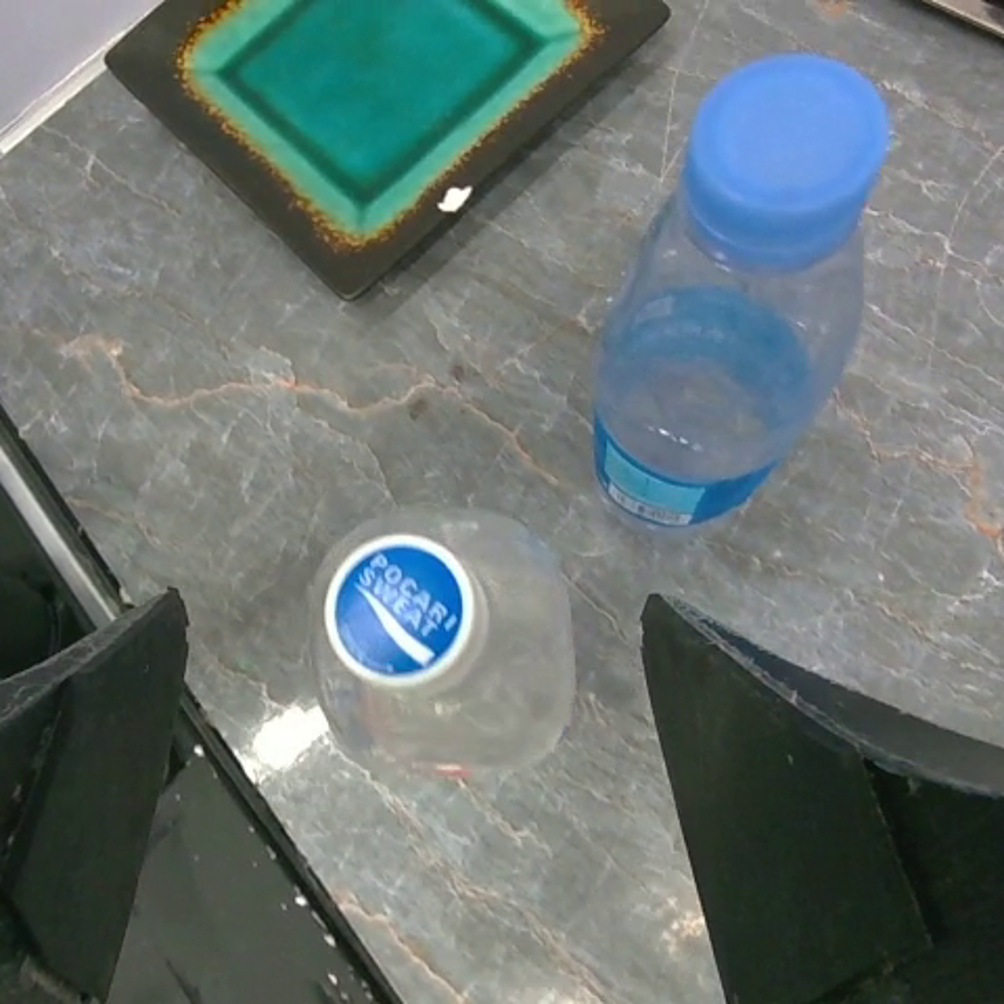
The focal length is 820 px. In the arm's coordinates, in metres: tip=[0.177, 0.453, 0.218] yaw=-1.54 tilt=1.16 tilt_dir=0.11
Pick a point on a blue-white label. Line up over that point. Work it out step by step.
Blue-white label: pixel (398, 597)
Going straight down, the gripper lands at: (417, 620)
Error right in the image ≈ -0.004 m
Error up in the image ≈ 0.005 m
Image right, in the arm's axes = (cos(yaw), sin(yaw)) = (cos(-1.54), sin(-1.54)) = (0.031, -1.000)
Image up, in the arm's axes = (-sin(yaw), cos(yaw)) = (1.000, 0.031)
Move = error right × image right + error up × image up = -0.004 × (0.031, -1.000) + 0.005 × (1.000, 0.031) = (0.005, 0.004) m
New position = tip + move = (0.177, 0.453) + (0.005, 0.004) = (0.182, 0.457) m
Length of the move = √(0.005² + 0.004²) = 0.006 m
Lined up before the move (within 0.02 m)? 0.006 < 0.02, so yes
